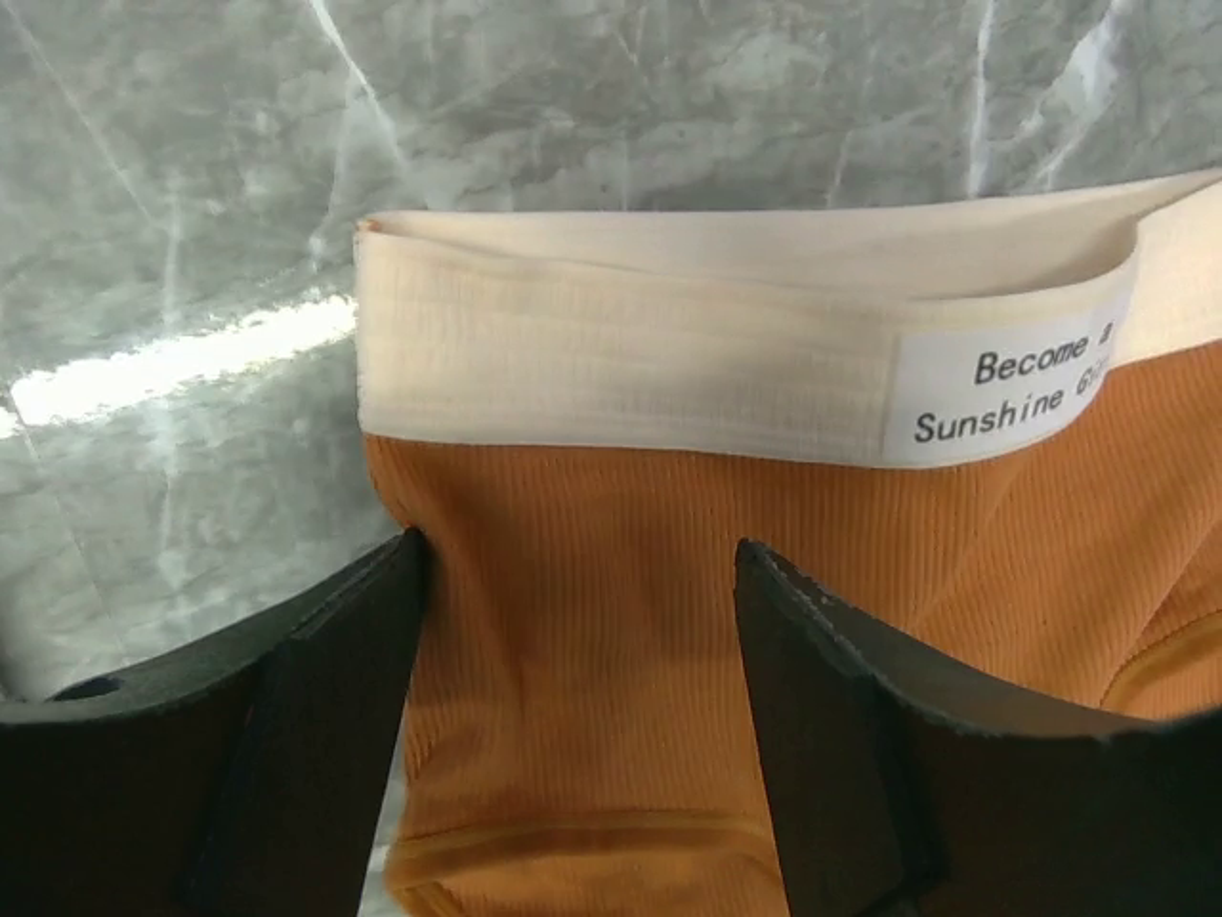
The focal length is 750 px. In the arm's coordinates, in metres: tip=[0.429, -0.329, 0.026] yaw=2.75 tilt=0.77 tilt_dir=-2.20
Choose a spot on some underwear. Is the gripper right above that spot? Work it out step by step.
Underwear: at (948, 402)
Spot straight below the gripper: (573, 545)
Offset right in the image ≈ 0.072 m
Offset up in the image ≈ 0.031 m
Image right, in the arm's axes = (cos(yaw), sin(yaw)) = (cos(2.75), sin(2.75)) = (-0.924, 0.382)
Image up, in the arm's axes = (-sin(yaw), cos(yaw)) = (-0.382, -0.924)
Move = offset right × image right + offset up × image up = 0.072 × (-0.924, 0.382) + 0.031 × (-0.382, -0.924) = (-0.078, -0.001) m
Goal = tip + move = (0.429, -0.329) + (-0.078, -0.001) = (0.351, -0.330) m
Length of the move = √((-0.078)² + (-0.001)²) = 0.078 m
Lined up (within 0.02 m)? 0.078 ≥ 0.02, so no
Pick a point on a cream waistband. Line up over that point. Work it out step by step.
Cream waistband: at (948, 333)
Spot straight below the gripper: (573, 545)
Offset right in the image ≈ 0.068 m
Offset up in the image ≈ 0.044 m
Image right, in the arm's axes = (cos(yaw), sin(yaw)) = (cos(2.75), sin(2.75)) = (-0.924, 0.382)
Image up, in the arm's axes = (-sin(yaw), cos(yaw)) = (-0.382, -0.924)
Move = offset right × image right + offset up × image up = 0.068 × (-0.924, 0.382) + 0.044 × (-0.382, -0.924) = (-0.080, -0.015) m
Goal = tip + move = (0.429, -0.329) + (-0.080, -0.015) = (0.349, -0.344) m
Length of the move = √((-0.080)² + (-0.015)²) = 0.081 m
Lined up already (within 0.02 m)? 0.081 ≥ 0.02, so no
